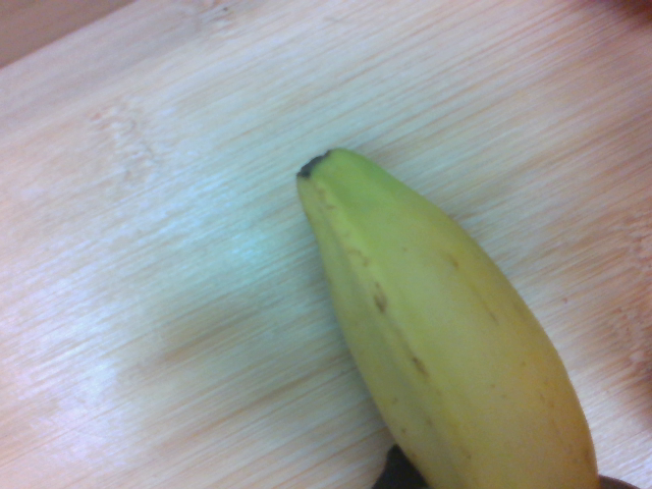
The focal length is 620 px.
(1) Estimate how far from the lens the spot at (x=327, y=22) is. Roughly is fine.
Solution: That's 29 centimetres.
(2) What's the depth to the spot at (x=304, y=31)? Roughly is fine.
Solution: 29 centimetres from the camera.
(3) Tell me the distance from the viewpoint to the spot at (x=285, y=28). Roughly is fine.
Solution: The spot at (x=285, y=28) sits about 29 centimetres away.
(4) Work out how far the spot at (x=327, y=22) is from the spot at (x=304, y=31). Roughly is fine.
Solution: It's about 1 centimetre.
